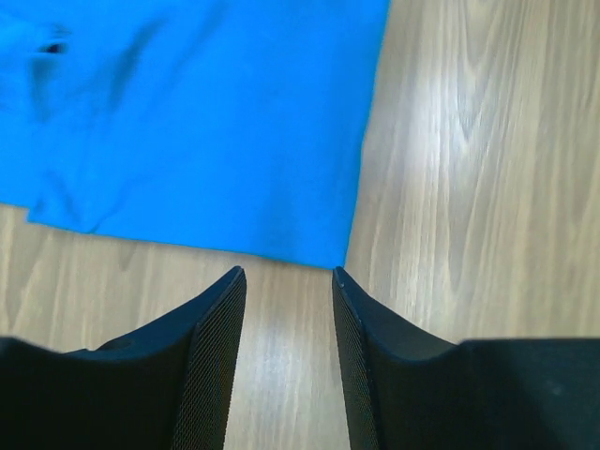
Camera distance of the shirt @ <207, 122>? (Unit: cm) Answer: 22.0
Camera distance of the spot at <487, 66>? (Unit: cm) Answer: 23.3
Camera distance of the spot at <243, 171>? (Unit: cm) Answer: 22.3
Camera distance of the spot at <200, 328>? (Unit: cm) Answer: 8.6
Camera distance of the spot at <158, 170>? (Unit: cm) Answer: 22.7
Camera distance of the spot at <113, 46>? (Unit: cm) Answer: 22.5
